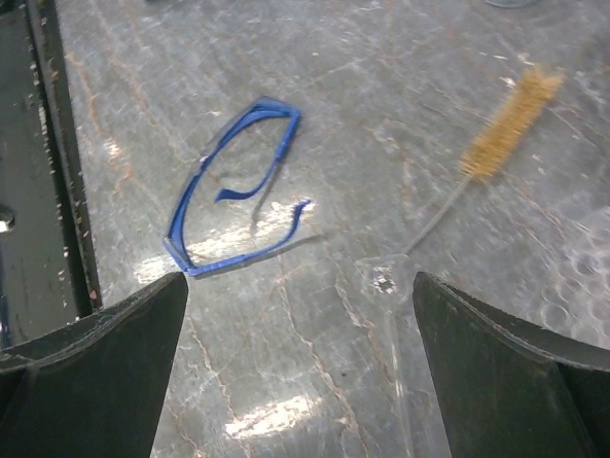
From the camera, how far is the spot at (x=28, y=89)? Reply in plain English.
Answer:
From the viewpoint of this photo, the spot at (x=28, y=89) is 36.6 cm away.
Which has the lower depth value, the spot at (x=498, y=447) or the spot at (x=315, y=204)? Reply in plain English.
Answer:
In the comparison between the spot at (x=498, y=447) and the spot at (x=315, y=204), the closer to the camera is the spot at (x=498, y=447).
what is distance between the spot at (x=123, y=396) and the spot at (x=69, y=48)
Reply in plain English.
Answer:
The real-world distance between the spot at (x=123, y=396) and the spot at (x=69, y=48) is approximately 38.9 cm.
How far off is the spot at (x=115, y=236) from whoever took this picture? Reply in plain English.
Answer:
Along the camera's viewing axis, the spot at (x=115, y=236) is 31.9 cm out.
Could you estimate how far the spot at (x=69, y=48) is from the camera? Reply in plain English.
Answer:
The spot at (x=69, y=48) has a depth from the camera of 37.4 cm.
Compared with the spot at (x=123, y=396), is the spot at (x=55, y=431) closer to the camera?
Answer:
Yes.
